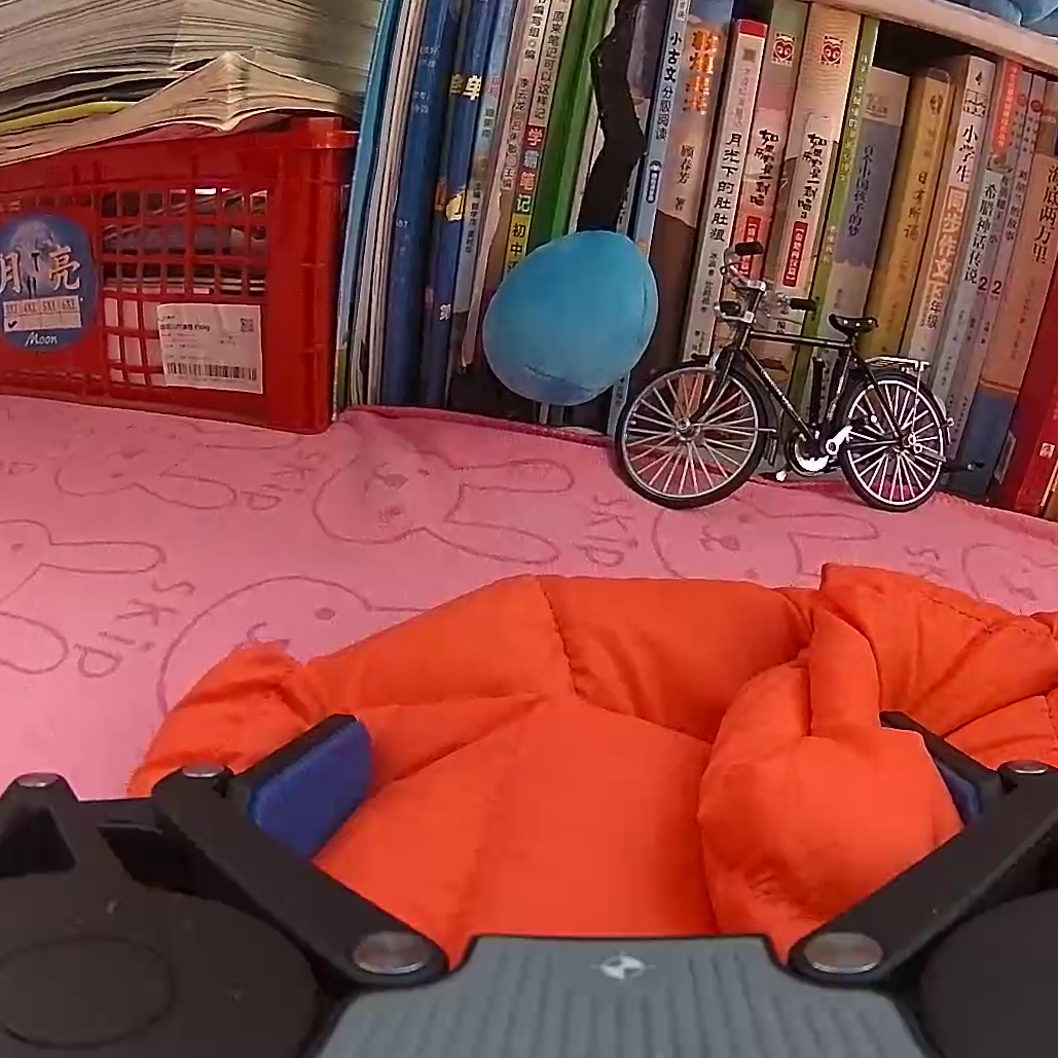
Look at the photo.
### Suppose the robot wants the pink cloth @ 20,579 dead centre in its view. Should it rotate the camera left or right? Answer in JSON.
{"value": "left"}

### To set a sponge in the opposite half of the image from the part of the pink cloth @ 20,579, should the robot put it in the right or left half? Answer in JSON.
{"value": "right"}

